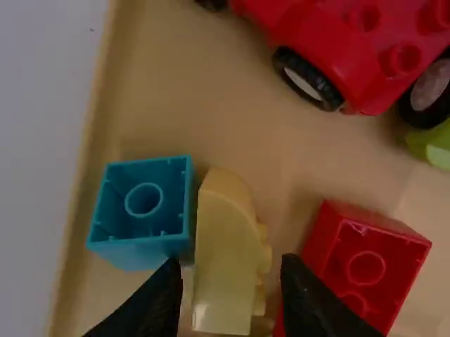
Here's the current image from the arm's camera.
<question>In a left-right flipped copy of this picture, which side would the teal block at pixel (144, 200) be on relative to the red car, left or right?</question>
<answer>Right</answer>
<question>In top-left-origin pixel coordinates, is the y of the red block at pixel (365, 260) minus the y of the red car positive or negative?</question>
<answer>Positive</answer>
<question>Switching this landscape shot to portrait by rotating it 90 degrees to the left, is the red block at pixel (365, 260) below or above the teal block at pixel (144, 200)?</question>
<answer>Above</answer>
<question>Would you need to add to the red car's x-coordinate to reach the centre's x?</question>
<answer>No</answer>
